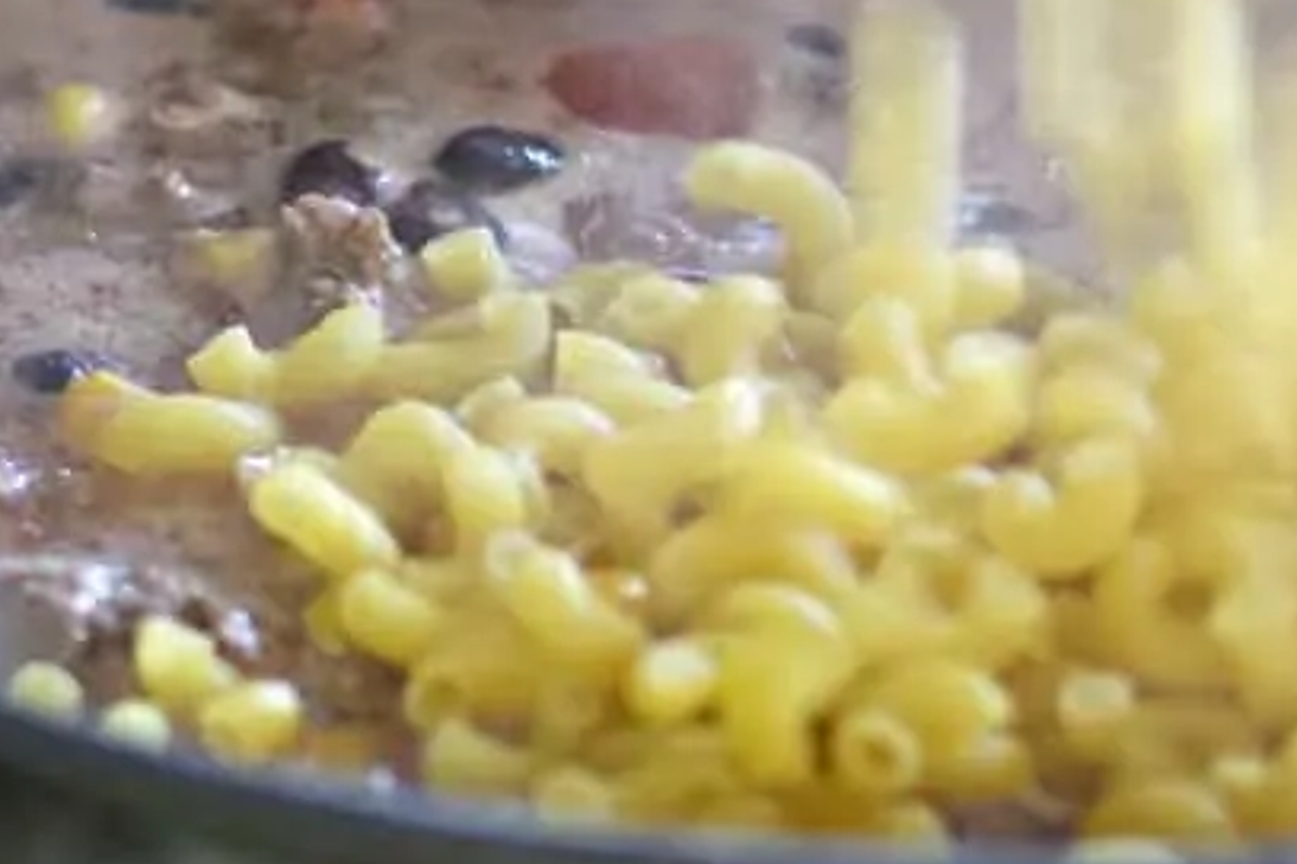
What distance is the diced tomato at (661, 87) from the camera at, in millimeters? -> The depth is 663mm.
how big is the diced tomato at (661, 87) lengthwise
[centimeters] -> It's 1.9cm long.
